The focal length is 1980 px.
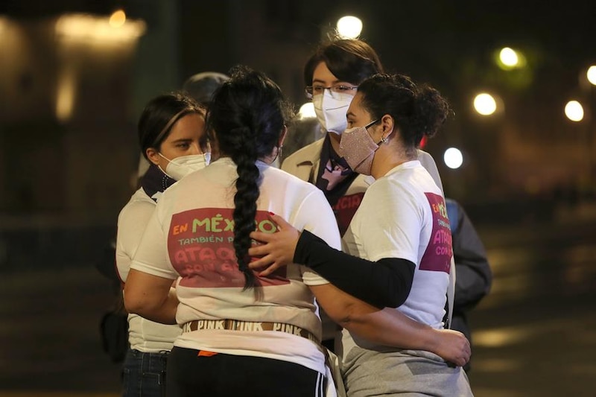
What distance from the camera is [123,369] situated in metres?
7.74

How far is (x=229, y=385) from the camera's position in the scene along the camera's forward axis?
547 cm

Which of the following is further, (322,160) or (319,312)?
(322,160)

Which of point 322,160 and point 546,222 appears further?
point 546,222

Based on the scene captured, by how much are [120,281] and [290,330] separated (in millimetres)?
3042

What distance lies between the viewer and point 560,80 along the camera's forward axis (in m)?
64.9

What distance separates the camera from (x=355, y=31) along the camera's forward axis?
472 inches

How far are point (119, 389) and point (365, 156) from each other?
42.5 ft

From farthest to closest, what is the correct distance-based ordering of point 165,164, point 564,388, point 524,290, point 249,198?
point 524,290, point 564,388, point 165,164, point 249,198

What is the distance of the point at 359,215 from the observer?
596 centimetres

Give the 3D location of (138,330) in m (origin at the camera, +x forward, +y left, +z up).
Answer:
(7.50, 0.60, -0.50)

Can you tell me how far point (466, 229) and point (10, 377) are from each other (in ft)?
40.5

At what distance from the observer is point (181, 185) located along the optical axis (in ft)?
19.1

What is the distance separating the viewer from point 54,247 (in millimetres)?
48250

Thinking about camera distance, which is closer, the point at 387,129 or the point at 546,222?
the point at 387,129

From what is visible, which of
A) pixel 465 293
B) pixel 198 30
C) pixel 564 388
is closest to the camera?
pixel 465 293

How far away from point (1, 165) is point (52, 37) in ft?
19.0

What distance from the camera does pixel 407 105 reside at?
249 inches

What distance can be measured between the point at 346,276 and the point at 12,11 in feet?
246

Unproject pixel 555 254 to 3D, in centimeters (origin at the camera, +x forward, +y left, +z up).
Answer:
(5109, -665, -144)

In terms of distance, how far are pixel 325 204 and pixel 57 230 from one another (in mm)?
43399

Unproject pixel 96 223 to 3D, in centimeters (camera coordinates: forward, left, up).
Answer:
(5219, 532, -65)

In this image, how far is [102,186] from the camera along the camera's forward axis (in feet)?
262
